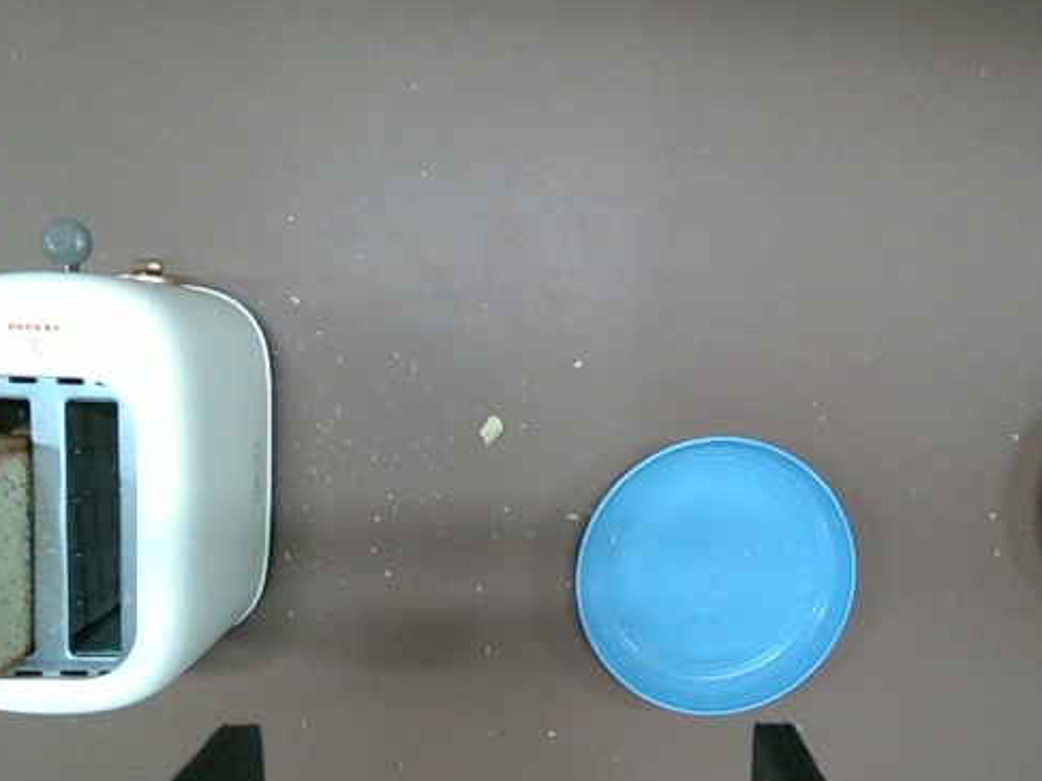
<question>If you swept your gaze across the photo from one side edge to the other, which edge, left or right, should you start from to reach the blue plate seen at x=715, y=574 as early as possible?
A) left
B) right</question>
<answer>B)</answer>
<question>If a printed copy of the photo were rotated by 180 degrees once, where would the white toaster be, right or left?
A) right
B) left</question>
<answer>A)</answer>
